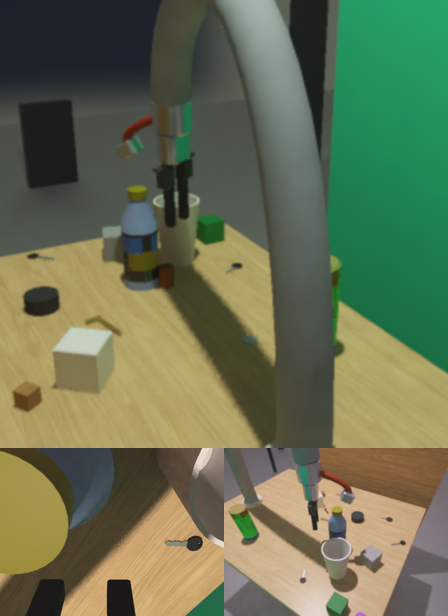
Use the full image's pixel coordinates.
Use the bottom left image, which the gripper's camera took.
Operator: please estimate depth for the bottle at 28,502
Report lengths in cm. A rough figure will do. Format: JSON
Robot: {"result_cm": 4}
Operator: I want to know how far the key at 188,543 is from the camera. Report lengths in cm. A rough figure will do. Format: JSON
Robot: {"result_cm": 24}
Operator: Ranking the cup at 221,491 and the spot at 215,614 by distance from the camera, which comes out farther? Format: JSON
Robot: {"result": "spot at 215,614"}
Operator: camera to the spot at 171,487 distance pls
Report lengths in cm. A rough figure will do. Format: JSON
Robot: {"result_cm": 21}
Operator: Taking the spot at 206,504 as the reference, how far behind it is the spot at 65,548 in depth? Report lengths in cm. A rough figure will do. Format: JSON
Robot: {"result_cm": 8}
